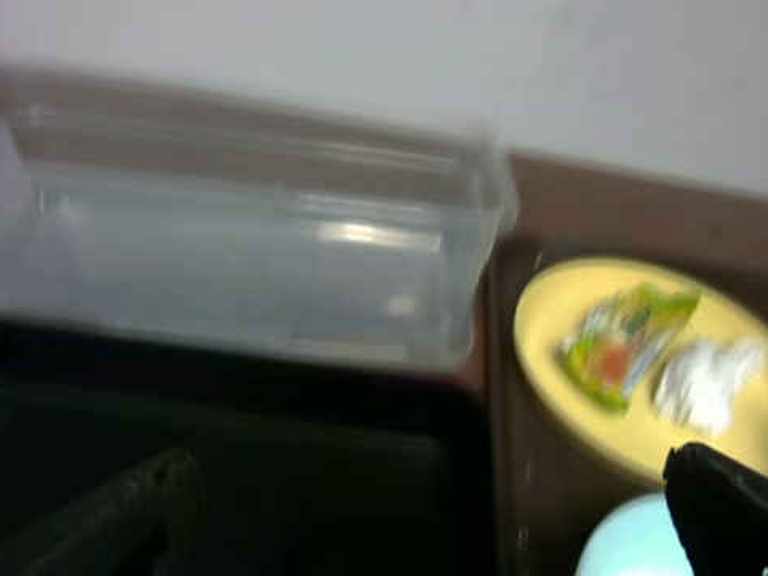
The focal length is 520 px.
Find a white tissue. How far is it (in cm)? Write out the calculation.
Pixel: (709, 370)
Endpoints: (670, 360), (734, 392)
Size in pixels = √((734 − 670)² + (392 − 360)²) = 72 px
Real size ≈ 4.0 cm
Depth = focal length × real size / size in pixels = 520 × 4.0 / 72 = 28.9 cm
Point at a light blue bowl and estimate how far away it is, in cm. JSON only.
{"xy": [631, 549], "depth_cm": 22.2}
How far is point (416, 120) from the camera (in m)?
0.568
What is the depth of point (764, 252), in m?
0.486
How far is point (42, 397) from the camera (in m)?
0.252
